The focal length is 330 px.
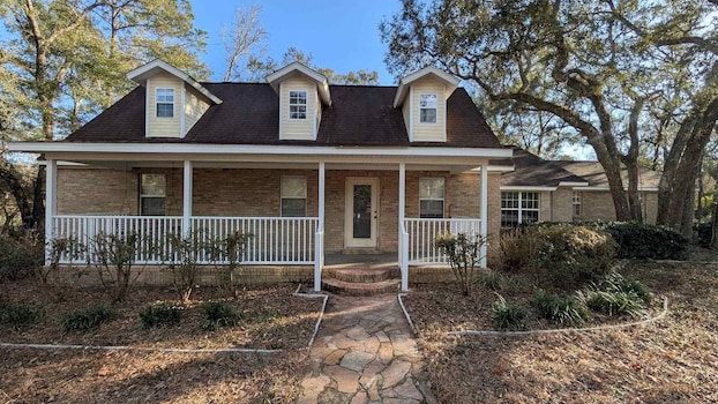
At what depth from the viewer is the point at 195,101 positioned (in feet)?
30.0

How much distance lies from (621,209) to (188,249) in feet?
46.7

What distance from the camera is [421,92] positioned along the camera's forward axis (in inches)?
346

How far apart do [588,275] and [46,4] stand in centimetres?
2251

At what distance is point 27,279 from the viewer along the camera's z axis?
26.0ft

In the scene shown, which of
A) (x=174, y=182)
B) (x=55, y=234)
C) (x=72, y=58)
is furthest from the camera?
(x=72, y=58)

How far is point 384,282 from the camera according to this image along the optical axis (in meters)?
7.22

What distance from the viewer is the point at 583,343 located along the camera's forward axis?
4.68m

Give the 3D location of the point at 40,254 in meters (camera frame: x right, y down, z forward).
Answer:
(-8.05, 1.33, 8.39)

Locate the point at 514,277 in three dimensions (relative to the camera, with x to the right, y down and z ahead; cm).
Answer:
(347, 169, 727)

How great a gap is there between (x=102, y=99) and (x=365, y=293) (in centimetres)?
1654

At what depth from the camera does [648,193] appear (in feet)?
60.3

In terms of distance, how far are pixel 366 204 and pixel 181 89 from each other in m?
5.90

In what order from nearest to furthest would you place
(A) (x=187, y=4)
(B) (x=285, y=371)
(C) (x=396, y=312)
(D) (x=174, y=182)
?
1. (B) (x=285, y=371)
2. (C) (x=396, y=312)
3. (D) (x=174, y=182)
4. (A) (x=187, y=4)

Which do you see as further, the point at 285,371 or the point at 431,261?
the point at 431,261

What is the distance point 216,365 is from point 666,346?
626 centimetres

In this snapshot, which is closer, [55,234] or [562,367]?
[562,367]

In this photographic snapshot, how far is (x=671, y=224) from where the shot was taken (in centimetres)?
1175

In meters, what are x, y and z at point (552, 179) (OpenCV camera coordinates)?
(8.70, -1.01, 14.62)

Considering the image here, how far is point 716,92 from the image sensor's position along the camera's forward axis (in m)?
10.5

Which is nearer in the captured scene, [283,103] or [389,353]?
[389,353]

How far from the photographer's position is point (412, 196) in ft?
33.9

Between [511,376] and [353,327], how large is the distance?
2400mm
